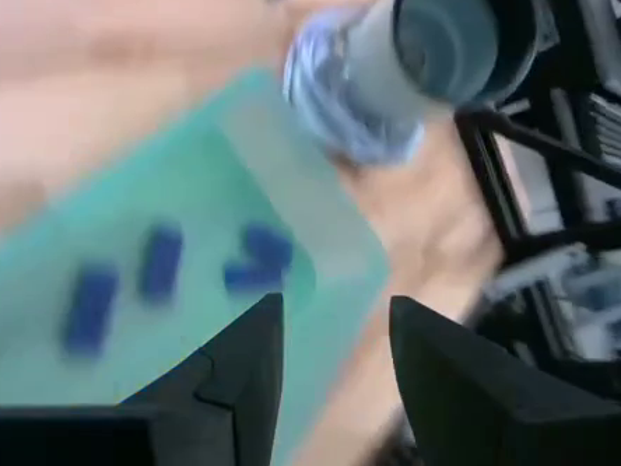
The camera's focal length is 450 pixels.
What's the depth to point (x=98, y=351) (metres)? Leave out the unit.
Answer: 0.255
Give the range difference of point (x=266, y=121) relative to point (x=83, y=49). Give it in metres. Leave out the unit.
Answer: 0.107
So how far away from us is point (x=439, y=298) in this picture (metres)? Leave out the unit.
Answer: 0.552
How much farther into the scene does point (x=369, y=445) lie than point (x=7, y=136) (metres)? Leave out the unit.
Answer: 0.178
